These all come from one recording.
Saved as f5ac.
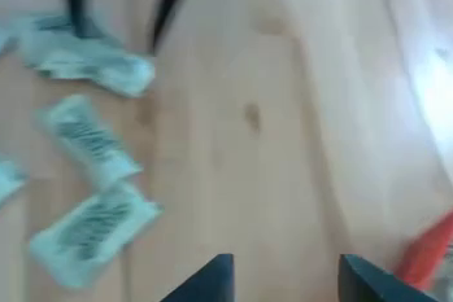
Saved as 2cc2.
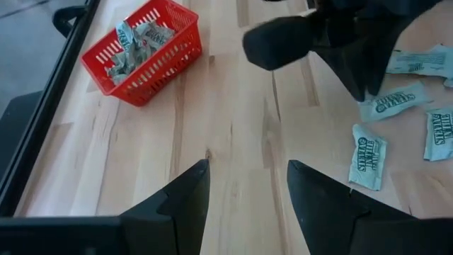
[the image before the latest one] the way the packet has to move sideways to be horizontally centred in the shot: right.
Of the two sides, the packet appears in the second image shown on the right.
